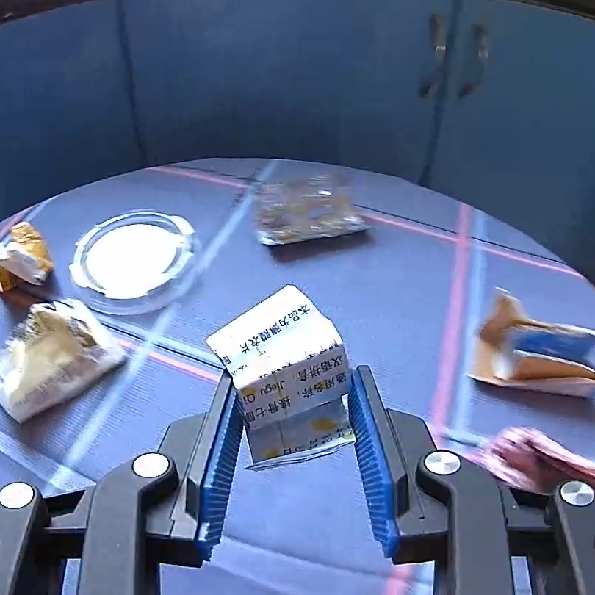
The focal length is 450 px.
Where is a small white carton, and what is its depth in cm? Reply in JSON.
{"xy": [286, 358], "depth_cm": 11.6}
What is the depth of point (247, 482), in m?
0.189
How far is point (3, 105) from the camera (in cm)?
37.7
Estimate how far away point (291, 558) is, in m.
0.163
